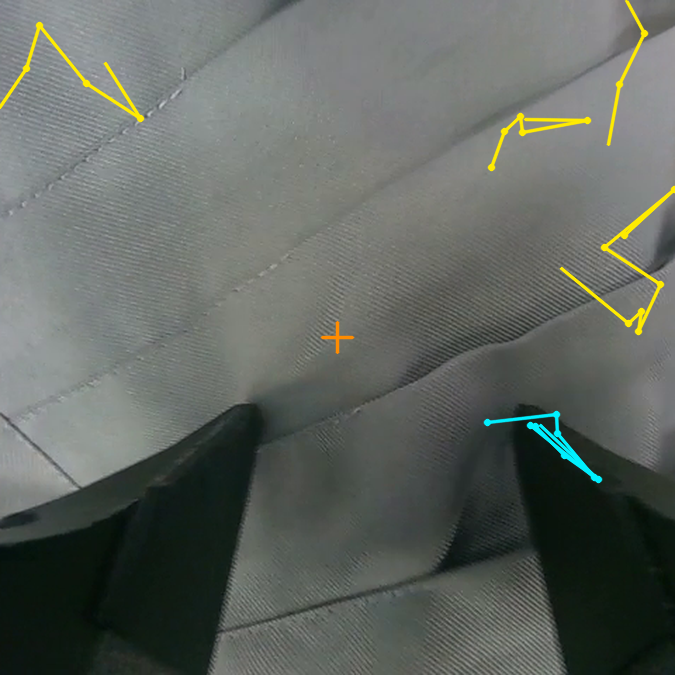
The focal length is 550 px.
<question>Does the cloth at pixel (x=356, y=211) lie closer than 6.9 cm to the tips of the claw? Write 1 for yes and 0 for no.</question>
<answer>1</answer>
